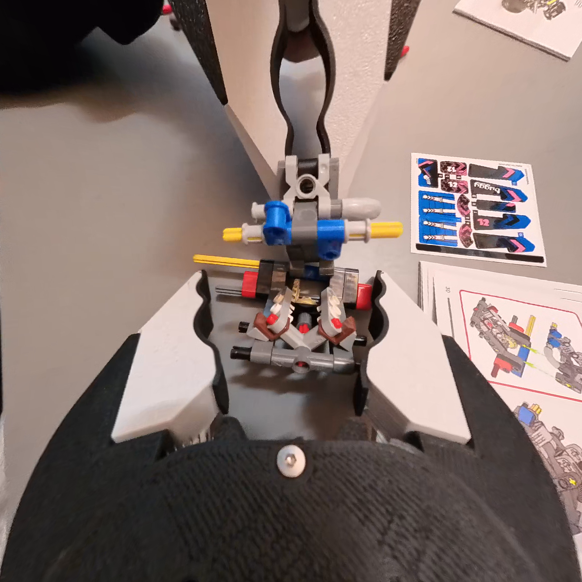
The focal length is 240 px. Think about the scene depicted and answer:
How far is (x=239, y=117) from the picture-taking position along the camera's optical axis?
0.097m

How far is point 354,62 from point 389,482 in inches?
4.93

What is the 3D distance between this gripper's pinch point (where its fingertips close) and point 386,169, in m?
0.102

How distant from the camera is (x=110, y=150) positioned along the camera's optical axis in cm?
17.8

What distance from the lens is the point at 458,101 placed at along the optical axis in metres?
0.191

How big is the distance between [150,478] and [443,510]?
54 millimetres

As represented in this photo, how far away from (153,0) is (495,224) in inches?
10.49

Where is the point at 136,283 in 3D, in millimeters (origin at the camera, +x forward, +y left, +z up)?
(152, 96, 5)

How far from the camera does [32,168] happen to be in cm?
17.4

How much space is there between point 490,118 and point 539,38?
100 mm

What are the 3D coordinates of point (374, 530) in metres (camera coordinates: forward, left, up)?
(0.041, -0.014, -0.040)

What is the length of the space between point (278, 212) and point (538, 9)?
1.130ft

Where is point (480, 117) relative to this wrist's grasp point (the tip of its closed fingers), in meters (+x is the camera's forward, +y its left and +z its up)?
(0.034, -0.145, 0.118)

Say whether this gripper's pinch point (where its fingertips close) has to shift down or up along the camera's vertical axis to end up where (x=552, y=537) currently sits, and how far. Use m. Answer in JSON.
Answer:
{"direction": "down", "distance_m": 0.058}

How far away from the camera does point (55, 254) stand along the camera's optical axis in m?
0.157

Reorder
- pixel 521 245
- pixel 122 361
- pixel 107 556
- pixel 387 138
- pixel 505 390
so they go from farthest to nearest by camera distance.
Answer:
pixel 387 138 → pixel 521 245 → pixel 505 390 → pixel 122 361 → pixel 107 556

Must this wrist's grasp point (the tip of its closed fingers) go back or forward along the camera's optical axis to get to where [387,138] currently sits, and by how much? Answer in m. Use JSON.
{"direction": "forward", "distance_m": 0.029}

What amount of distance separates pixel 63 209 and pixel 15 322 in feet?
0.253

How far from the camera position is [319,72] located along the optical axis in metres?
0.199

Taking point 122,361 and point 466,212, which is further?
point 466,212

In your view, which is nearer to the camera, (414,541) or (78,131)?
(414,541)

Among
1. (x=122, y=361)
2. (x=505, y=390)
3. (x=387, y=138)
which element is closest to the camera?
(x=122, y=361)

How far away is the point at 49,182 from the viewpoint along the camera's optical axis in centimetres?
17.1

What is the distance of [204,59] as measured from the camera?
3.52 inches

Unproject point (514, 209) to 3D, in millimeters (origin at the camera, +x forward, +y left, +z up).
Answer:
(166, -151, 55)

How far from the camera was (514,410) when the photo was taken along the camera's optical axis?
11.5cm

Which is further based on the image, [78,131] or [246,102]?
[78,131]
